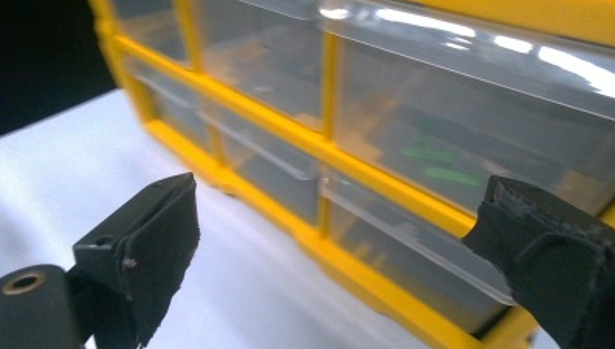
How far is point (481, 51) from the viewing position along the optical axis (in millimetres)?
104

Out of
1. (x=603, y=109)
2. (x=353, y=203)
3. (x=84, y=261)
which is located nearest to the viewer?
(x=84, y=261)

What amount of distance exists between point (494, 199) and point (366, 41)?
0.243 feet

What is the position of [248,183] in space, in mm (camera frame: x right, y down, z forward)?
(-52, 8, 298)

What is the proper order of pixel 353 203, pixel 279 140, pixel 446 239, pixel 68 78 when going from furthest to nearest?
pixel 68 78
pixel 279 140
pixel 353 203
pixel 446 239

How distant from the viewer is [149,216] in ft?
0.234

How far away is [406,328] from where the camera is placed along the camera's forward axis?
22.5 centimetres

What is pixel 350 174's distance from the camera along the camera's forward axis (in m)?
0.185

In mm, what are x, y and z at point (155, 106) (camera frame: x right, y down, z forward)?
(-162, -73, 354)

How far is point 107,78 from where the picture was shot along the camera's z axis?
1.554 feet

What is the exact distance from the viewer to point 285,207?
0.276 meters

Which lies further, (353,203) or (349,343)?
(349,343)

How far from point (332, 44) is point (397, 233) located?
0.100 meters

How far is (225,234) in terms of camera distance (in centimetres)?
29.0

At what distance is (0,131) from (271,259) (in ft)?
1.287

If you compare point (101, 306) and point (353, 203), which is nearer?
point (101, 306)

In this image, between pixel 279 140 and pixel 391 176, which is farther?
pixel 279 140

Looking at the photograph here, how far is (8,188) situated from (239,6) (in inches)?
12.55

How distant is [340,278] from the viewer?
24.8 centimetres

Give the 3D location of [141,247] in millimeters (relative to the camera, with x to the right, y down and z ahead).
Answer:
(-33, 15, 66)

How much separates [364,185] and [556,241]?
0.116 metres

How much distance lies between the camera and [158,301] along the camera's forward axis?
0.241ft

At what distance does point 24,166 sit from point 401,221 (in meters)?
0.395
